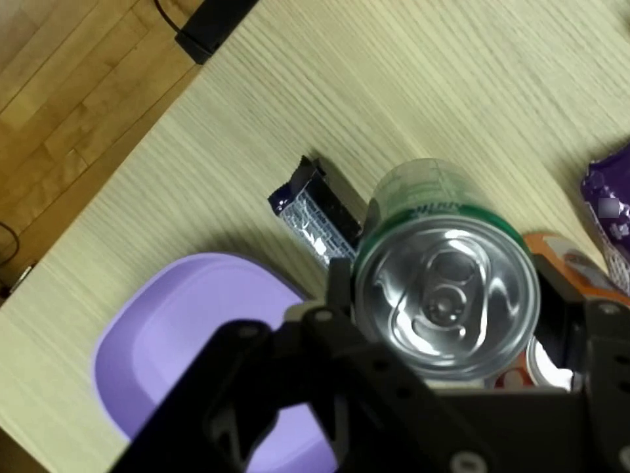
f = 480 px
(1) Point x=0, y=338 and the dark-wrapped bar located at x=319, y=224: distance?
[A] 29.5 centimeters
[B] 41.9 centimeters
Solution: A
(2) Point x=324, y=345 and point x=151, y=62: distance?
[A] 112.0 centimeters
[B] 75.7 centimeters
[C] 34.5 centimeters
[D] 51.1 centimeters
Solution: A
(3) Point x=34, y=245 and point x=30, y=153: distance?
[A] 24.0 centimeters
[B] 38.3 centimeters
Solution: A
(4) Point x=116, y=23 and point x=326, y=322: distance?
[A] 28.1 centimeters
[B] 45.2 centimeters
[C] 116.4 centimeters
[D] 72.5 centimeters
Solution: C
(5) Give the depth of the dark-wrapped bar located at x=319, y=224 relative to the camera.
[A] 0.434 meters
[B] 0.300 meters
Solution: B
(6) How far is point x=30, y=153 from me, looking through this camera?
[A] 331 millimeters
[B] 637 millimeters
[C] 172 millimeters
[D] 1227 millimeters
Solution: D
